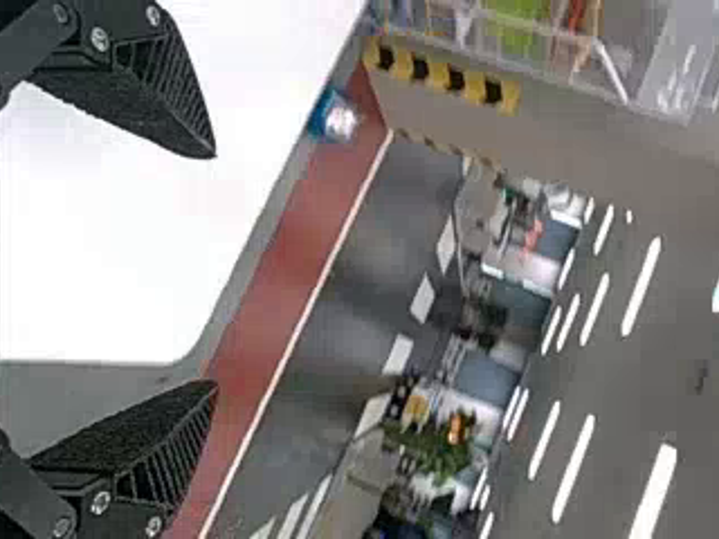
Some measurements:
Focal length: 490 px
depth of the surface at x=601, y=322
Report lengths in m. 7.4
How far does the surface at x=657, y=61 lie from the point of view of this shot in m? 1.7
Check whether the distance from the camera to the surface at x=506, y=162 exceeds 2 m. yes
